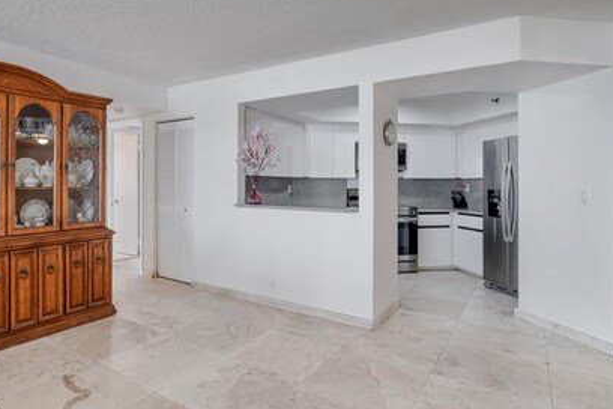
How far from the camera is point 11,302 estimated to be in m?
2.56

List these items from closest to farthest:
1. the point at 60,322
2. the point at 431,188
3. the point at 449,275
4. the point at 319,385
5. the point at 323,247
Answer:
the point at 319,385 < the point at 60,322 < the point at 323,247 < the point at 449,275 < the point at 431,188

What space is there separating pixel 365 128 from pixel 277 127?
1.87 metres

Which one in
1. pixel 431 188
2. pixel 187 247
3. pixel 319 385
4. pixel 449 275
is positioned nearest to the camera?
pixel 319 385

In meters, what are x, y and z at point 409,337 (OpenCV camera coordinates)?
(0.78, 1.05, 3.31)

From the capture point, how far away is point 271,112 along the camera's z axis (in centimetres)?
469

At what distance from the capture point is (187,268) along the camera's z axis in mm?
4459

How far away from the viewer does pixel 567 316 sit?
3.53 m

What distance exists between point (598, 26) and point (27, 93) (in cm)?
427

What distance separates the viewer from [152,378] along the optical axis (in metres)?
2.35

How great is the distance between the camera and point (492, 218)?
4.82 metres

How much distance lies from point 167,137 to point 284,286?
2.31 meters

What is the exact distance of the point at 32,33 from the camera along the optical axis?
256 cm

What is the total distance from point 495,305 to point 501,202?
1.12 metres

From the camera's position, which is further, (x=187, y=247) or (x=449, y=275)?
(x=449, y=275)

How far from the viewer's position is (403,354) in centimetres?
299

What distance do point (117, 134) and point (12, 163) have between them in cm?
322

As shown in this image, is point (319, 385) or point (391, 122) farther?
point (391, 122)

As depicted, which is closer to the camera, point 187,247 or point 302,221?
point 302,221

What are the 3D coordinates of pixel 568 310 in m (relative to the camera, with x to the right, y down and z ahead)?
(2.04, 0.83, 3.52)

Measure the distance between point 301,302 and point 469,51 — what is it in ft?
8.36

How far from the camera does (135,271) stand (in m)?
4.92

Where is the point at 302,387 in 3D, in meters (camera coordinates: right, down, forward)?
(-0.05, 1.10, 2.41)
